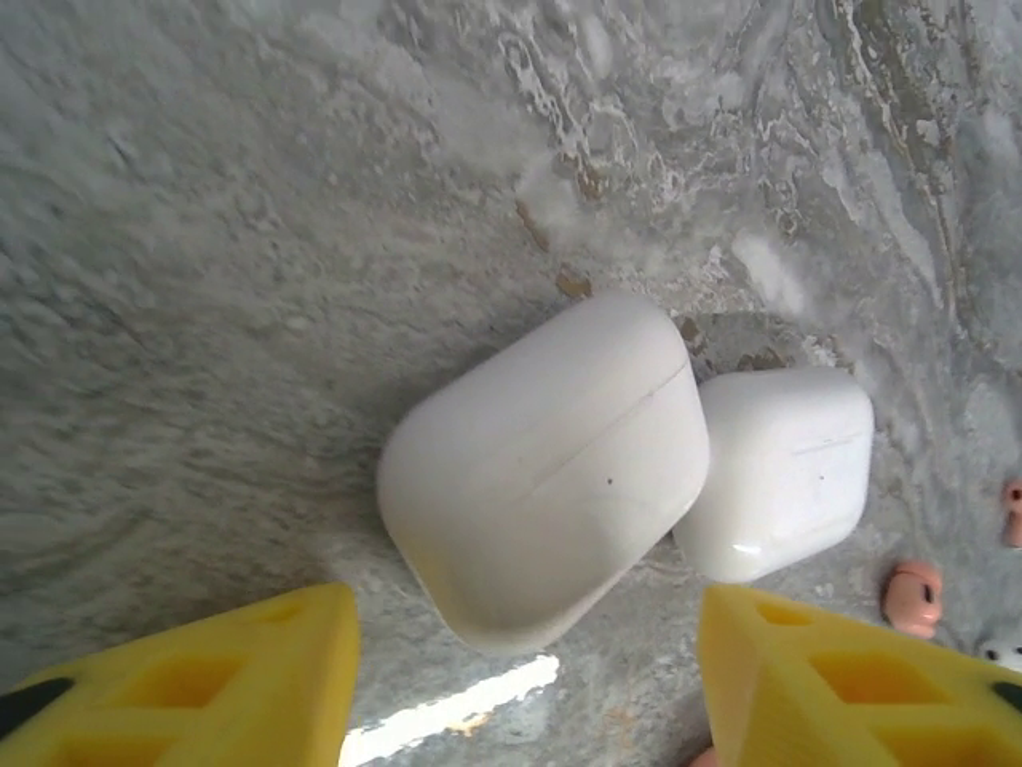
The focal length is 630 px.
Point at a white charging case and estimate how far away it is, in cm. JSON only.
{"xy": [545, 470], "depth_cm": 9.0}
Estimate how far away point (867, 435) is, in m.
0.146
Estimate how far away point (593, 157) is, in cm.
11.8
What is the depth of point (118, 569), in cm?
7.8
